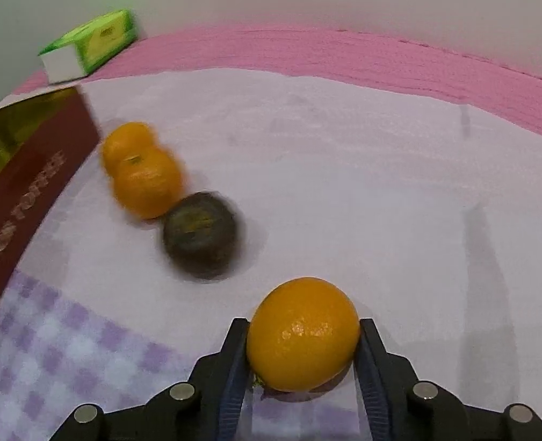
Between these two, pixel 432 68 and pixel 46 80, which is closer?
pixel 432 68

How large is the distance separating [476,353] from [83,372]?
0.546ft

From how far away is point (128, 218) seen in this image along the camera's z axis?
6.91 inches

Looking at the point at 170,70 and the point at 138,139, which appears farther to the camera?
the point at 170,70

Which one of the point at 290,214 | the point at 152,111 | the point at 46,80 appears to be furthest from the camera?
the point at 46,80

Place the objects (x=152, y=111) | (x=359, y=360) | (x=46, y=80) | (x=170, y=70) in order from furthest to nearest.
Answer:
(x=46, y=80), (x=170, y=70), (x=152, y=111), (x=359, y=360)

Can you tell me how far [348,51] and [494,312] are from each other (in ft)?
0.924

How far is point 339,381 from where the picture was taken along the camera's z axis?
0.357 ft

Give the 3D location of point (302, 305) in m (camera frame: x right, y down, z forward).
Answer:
(0.009, 0.025, 0.094)

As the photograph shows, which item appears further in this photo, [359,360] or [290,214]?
[290,214]

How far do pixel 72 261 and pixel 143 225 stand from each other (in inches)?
1.84

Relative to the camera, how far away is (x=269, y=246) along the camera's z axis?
15.3cm

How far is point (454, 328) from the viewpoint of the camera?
11.5 cm

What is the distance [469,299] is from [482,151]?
0.117 metres

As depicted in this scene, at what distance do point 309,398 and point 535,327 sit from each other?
105 mm

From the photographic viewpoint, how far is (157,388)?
11.3cm

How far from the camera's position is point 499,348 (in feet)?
0.342

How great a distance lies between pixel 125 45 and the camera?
424mm

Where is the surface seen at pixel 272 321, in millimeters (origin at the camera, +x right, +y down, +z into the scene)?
(0, 29, 93)

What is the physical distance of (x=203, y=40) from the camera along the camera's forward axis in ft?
1.219

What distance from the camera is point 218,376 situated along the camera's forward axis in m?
0.079

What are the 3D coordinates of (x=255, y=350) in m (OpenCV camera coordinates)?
(-0.005, 0.038, 0.093)

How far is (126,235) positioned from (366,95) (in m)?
0.197
